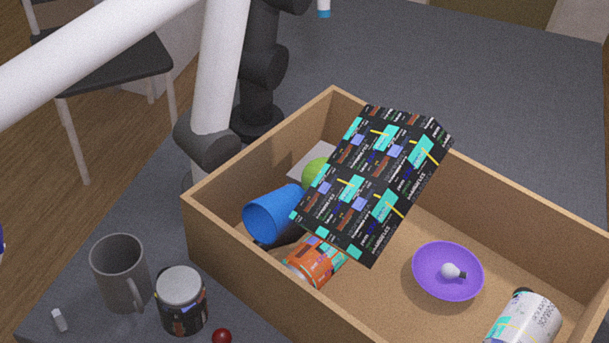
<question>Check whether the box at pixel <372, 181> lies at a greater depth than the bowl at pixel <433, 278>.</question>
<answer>no</answer>
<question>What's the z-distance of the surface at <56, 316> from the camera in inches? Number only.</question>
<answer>37</answer>
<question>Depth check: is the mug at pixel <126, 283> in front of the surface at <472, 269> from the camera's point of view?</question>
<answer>yes</answer>
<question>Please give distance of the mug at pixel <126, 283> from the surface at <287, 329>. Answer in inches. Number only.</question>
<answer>10</answer>
